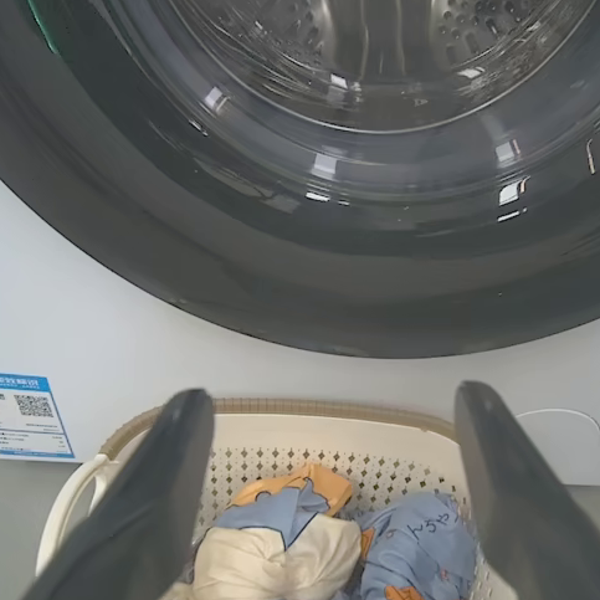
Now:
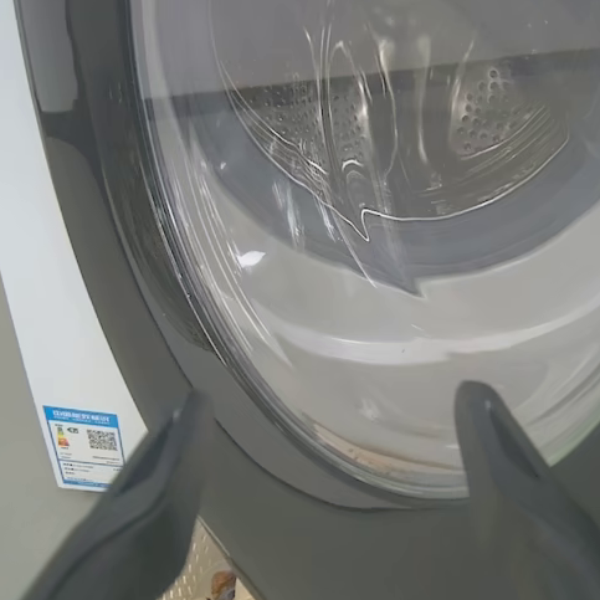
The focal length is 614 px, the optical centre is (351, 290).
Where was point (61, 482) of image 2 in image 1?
out of view
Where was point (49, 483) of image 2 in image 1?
out of view
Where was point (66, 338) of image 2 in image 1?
out of view
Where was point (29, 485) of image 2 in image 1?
out of view
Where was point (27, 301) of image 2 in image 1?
out of view
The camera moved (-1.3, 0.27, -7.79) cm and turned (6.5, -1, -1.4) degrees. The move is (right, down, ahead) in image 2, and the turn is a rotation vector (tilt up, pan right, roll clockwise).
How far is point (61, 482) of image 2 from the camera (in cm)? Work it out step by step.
Match in image 1: out of view, so can't triangulate
Depth ≈ 53.6 cm
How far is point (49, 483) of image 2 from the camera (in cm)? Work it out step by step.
Match in image 1: out of view, so can't triangulate
Depth ≈ 54.1 cm
